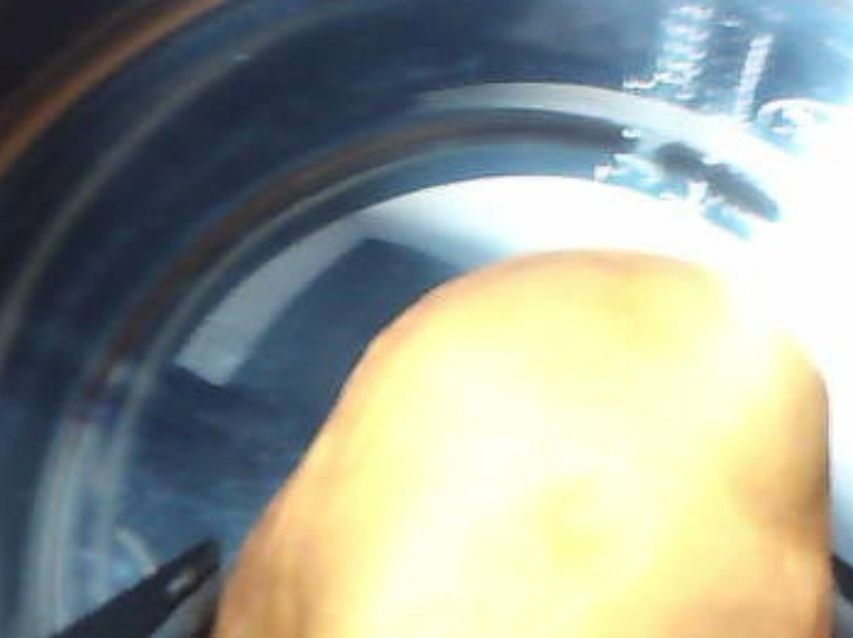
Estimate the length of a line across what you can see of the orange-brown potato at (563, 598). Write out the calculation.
True size ≈ 5.6 cm
Edge pixels: (221, 598), (832, 598)
Apparent size = 832 − 221 = 611 px
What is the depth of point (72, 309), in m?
0.14
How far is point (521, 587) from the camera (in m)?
0.09
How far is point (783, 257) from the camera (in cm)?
15.2
